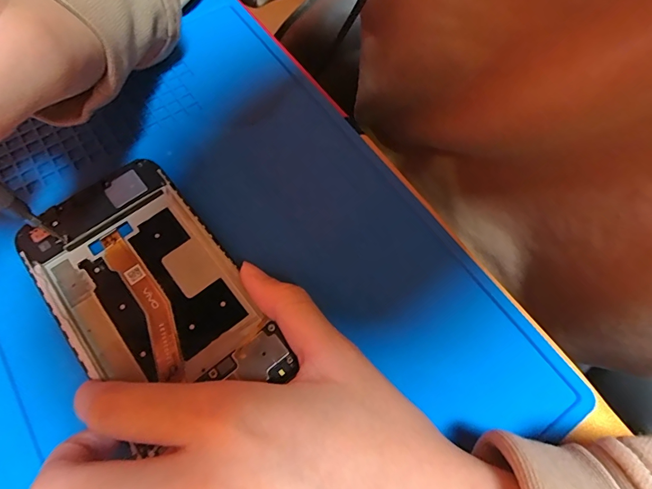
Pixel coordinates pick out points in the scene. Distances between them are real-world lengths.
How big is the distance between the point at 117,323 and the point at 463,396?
147 millimetres

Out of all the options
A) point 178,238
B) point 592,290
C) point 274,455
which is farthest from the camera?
point 592,290

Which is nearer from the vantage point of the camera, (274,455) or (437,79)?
(274,455)

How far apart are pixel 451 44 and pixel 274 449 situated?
26.7cm

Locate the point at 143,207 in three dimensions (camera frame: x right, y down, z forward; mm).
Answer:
(-86, -17, 187)

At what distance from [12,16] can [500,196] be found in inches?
12.60

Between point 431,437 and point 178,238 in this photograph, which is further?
point 178,238

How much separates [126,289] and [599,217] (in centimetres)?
27.6

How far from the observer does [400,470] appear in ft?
0.37

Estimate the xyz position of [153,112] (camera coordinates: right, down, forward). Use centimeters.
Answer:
(-9.4, -7.1, 21.4)

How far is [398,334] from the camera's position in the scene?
0.566ft

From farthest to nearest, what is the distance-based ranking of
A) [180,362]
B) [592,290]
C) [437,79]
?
[437,79] → [592,290] → [180,362]

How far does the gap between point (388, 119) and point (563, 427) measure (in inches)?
11.57

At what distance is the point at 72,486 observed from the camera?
0.10m

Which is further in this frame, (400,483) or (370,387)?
(370,387)

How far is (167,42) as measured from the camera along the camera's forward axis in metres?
0.21

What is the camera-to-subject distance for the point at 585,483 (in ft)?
0.36

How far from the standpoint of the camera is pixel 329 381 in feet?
0.43

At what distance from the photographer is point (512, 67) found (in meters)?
0.24

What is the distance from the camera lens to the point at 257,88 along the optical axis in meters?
0.22

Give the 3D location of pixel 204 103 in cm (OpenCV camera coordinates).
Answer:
(-6.7, -7.8, 21.8)

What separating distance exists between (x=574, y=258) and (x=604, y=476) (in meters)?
0.20

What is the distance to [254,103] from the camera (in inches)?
8.52
